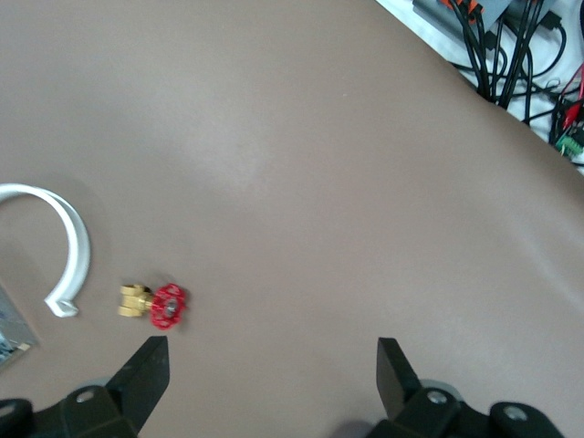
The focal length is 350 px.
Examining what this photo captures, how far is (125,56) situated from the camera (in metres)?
0.443

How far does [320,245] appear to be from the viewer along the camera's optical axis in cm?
42.4

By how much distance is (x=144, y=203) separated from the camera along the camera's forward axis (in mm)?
435

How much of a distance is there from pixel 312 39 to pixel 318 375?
40.8 cm

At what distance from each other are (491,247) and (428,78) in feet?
0.710

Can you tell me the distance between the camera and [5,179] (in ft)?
1.457

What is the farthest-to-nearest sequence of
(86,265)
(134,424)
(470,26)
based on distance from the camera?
(86,265), (470,26), (134,424)

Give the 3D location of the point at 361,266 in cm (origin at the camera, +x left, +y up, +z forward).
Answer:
(-7.9, -5.2, 42.1)

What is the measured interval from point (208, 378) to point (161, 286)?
0.125 meters

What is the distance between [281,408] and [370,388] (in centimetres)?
10.8

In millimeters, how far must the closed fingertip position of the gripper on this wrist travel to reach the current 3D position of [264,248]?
265

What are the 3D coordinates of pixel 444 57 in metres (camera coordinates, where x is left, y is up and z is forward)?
(-0.184, 0.204, 0.431)

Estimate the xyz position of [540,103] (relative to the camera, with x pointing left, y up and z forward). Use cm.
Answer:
(-29.6, 14.4, 42.2)

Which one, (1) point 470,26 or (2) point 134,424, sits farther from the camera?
(1) point 470,26

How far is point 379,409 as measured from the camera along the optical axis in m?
0.414

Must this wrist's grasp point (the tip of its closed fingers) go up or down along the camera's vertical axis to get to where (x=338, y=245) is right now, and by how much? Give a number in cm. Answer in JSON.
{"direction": "up", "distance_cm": 3.5}

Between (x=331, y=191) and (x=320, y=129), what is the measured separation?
77mm

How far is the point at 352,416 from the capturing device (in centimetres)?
41.5

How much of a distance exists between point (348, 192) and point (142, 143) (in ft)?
0.856

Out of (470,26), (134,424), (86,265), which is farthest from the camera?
(86,265)

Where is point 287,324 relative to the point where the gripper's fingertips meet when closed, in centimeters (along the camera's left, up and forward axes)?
(-0.2, -5.9, 25.7)

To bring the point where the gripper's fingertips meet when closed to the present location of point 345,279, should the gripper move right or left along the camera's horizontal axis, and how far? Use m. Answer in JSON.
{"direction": "right", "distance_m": 0.070}

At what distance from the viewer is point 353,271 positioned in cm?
42.1

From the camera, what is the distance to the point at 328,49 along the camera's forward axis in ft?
1.421

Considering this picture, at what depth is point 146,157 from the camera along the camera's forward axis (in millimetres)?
437

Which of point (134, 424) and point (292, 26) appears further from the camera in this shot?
point (292, 26)
